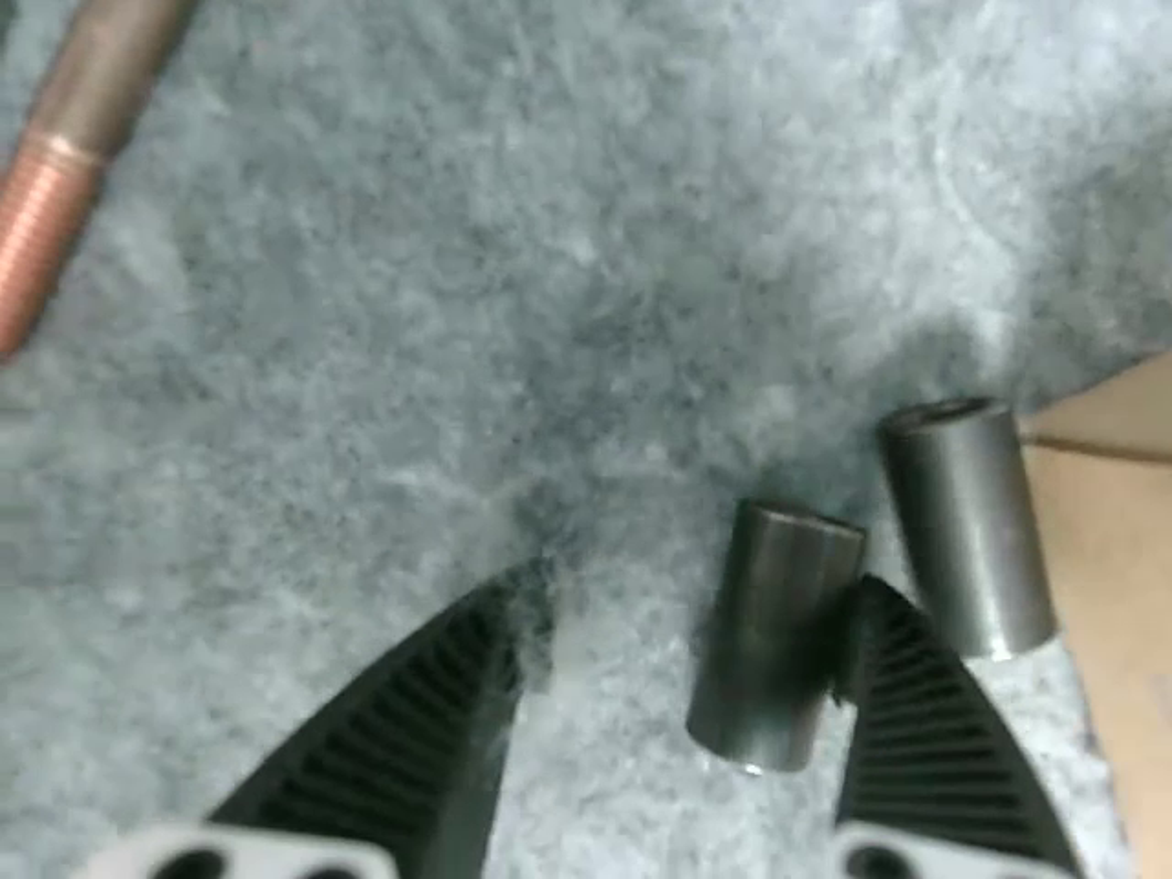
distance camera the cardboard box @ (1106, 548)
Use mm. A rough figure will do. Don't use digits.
one hundred seventeen millimetres

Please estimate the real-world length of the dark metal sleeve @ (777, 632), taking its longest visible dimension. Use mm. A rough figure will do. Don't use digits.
thirty-six millimetres

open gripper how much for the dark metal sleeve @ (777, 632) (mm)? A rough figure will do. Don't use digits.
eighteen millimetres

